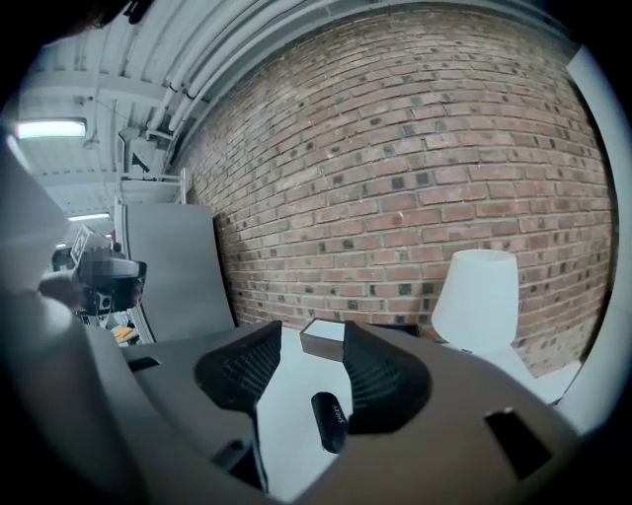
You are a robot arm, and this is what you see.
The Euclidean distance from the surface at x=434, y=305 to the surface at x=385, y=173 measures 19 inches.
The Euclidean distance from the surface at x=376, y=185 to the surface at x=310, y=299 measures 21 inches.
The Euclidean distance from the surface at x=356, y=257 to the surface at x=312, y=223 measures 9 inches.
